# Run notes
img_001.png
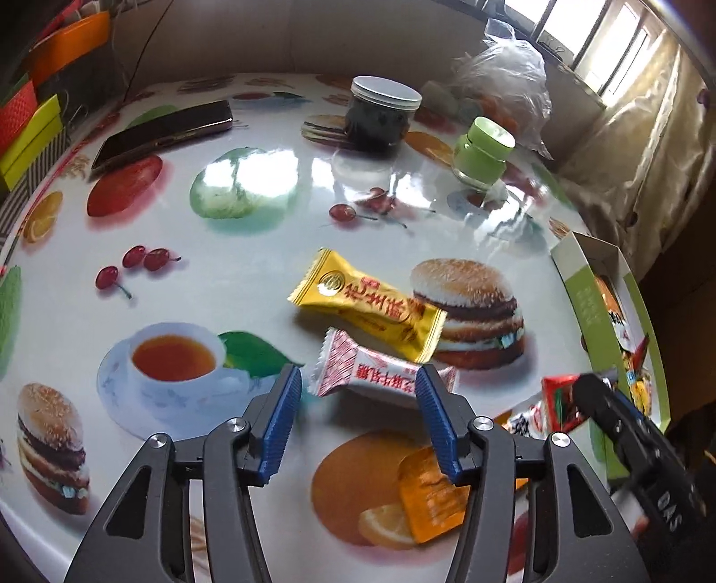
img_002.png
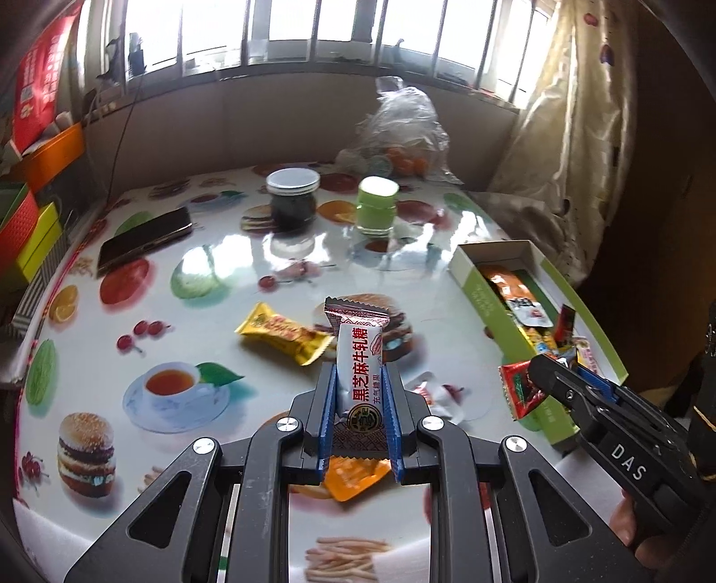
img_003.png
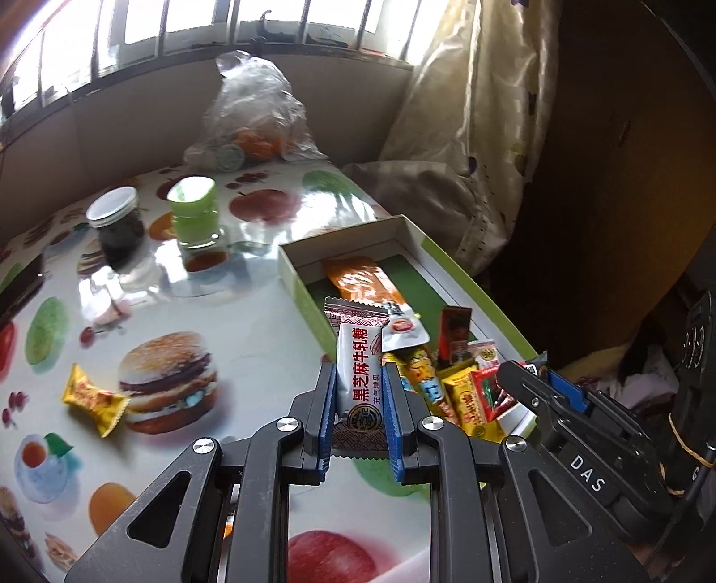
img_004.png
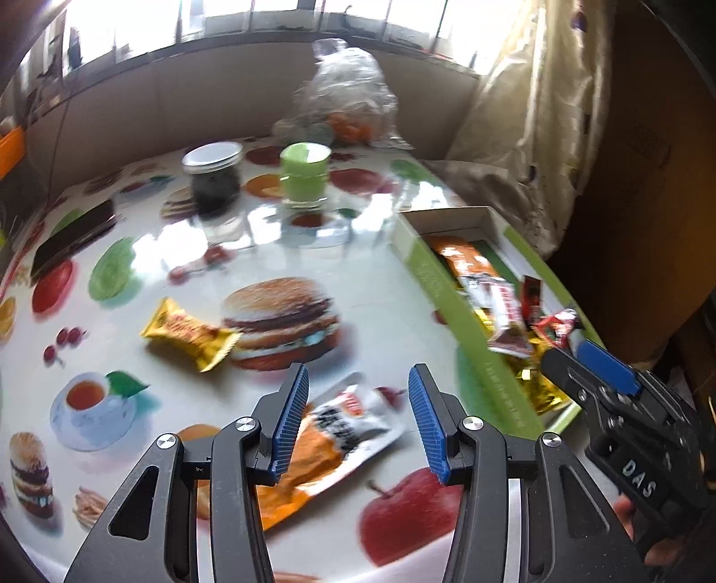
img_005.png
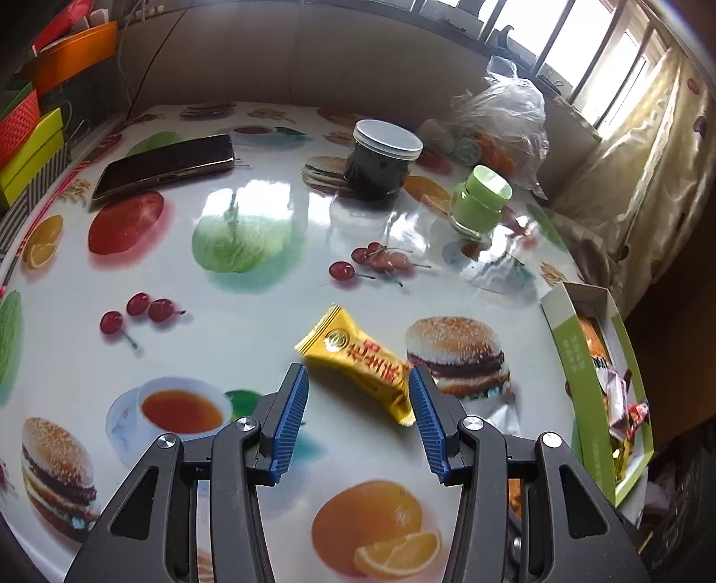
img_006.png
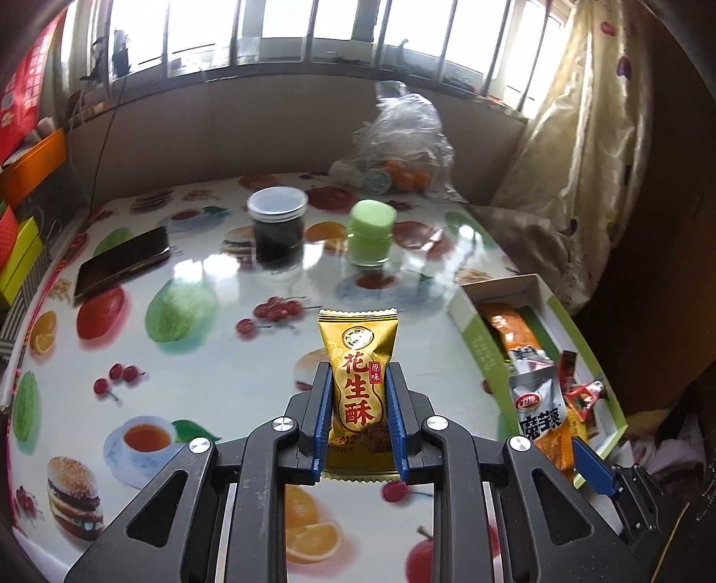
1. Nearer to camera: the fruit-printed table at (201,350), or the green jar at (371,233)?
The fruit-printed table.
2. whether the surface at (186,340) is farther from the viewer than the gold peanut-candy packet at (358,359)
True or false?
True.
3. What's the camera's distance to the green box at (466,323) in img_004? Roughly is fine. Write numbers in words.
Twenty-one centimetres.
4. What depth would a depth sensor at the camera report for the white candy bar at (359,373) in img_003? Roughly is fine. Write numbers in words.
Eleven centimetres.
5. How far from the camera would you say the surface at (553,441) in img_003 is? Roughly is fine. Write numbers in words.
Nine centimetres.
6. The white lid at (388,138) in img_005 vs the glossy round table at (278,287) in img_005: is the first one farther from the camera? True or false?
True.
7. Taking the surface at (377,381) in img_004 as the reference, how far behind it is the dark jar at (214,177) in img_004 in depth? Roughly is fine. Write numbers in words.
Seven centimetres.
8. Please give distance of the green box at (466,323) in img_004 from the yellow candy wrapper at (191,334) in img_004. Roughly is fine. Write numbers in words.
Twenty centimetres.
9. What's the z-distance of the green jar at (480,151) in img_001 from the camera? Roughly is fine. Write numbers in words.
Twenty-two centimetres.
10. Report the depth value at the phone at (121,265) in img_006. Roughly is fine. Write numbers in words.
Twenty-six centimetres.
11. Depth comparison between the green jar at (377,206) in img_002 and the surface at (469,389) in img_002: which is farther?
The green jar at (377,206) in img_002.
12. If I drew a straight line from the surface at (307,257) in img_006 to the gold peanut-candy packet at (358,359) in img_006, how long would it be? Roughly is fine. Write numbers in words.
Twenty-three centimetres.
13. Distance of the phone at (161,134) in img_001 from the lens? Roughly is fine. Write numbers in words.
Nineteen centimetres.
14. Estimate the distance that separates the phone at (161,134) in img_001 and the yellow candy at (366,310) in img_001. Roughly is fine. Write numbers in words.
Twenty-seven centimetres.
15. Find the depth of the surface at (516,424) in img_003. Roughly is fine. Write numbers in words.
Nineteen centimetres.
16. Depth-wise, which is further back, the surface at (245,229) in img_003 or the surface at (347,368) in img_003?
The surface at (245,229) in img_003.
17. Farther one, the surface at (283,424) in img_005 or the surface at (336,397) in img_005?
The surface at (336,397) in img_005.
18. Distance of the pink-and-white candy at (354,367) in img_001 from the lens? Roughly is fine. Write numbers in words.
Twelve centimetres.
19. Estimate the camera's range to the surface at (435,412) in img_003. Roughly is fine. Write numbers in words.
Seventeen centimetres.
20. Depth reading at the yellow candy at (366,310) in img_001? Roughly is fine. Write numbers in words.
Fourteen centimetres.
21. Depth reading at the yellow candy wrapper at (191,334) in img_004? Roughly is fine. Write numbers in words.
Seventeen centimetres.
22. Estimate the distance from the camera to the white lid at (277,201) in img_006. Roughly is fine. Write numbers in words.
Twenty-nine centimetres.
